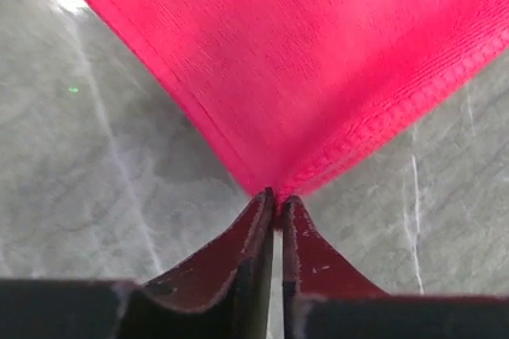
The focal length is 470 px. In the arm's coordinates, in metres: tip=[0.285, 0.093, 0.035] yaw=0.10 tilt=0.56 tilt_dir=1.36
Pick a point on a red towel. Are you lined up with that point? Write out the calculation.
Red towel: pixel (308, 0)
Where the gripper would land: (270, 176)
Offset right in the image ≈ 0.014 m
Offset up in the image ≈ 0.061 m
Image right, in the arm's axes = (cos(yaw), sin(yaw)) = (cos(0.10), sin(0.10)) = (0.995, 0.100)
Image up, in the arm's axes = (-sin(yaw), cos(yaw)) = (-0.100, 0.995)
Move = offset right × image right + offset up × image up = 0.014 × (0.995, 0.100) + 0.061 × (-0.100, 0.995) = (0.008, 0.062) m
Target = tip + move = (0.285, 0.093) + (0.008, 0.062) = (0.293, 0.155) m
Distance to move = √(0.008² + 0.062²) = 0.063 m
Lined up (within 0.02 m)? 0.063 ≥ 0.02, so no
